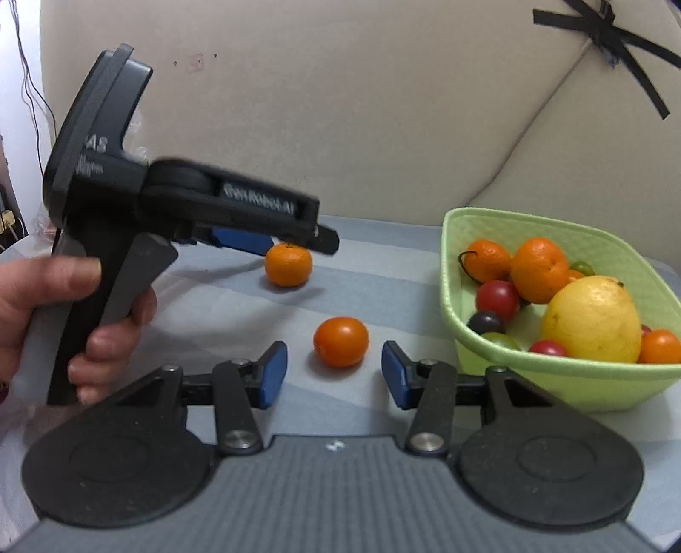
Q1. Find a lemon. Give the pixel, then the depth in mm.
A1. column 593, row 319, 112 mm

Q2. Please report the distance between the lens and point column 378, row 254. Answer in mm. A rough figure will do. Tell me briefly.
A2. Close to 289 mm.

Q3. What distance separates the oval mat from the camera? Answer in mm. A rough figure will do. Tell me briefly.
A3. I can't find the oval mat in this picture.

